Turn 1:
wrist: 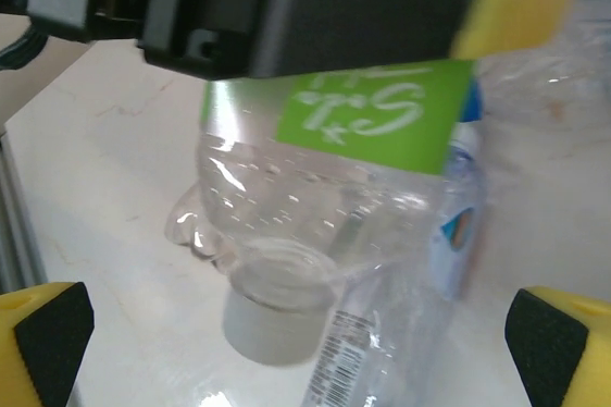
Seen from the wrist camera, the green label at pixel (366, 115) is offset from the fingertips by 1.5 cm to the right.
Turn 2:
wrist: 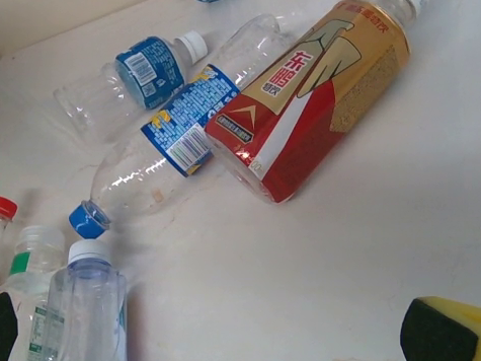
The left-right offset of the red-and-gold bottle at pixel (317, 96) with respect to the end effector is 6.8 cm to the right.
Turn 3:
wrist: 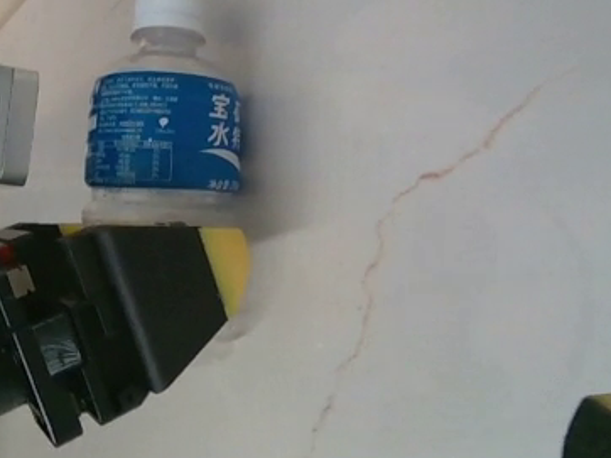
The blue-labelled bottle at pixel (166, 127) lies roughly 17.8 cm from the fingertips.
